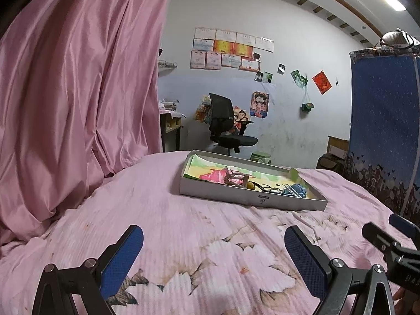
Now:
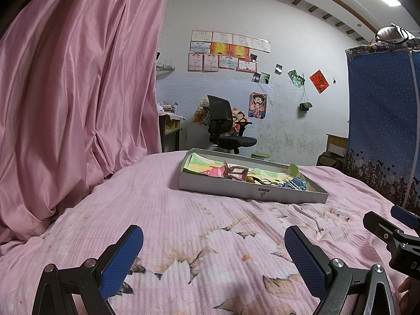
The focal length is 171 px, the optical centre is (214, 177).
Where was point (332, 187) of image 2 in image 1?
[332, 193]
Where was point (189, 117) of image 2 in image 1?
[190, 115]
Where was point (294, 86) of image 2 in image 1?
[296, 86]
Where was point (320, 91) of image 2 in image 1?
[322, 92]
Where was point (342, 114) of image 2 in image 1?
[344, 115]
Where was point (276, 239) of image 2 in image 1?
[274, 250]
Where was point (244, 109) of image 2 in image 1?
[245, 108]
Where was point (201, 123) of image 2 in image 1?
[202, 121]
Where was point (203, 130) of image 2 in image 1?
[204, 128]
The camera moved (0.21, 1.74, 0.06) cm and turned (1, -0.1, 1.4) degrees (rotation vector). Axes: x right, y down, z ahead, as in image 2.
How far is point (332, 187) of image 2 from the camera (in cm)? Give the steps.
In image 1: (332, 193)
Lens distortion: too large to triangulate
Estimated depth: about 46.3 cm
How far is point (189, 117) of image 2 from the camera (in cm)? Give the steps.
In image 1: (190, 115)
Lens distortion: small
With the camera's turn undone = (190, 115) rotated by (-1, 0.1, -1.4) degrees = (189, 119)
Shift in y = 119 - 117 = 2 px, too small to triangulate
Estimated depth: about 216.8 cm
